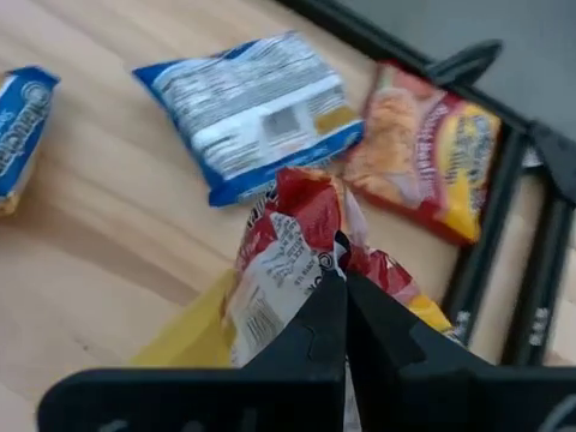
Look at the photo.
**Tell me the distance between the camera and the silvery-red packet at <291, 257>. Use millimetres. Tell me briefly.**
Around 129 mm.

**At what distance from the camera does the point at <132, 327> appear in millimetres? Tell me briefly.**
234 mm, roughly.

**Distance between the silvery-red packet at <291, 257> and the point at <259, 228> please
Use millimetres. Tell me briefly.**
Just about 21 mm.

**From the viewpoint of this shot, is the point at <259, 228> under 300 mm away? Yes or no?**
Yes.

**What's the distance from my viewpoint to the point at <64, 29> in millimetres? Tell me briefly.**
Somewhere near 301 mm.

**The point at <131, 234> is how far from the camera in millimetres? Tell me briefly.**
Estimated at 253 mm.

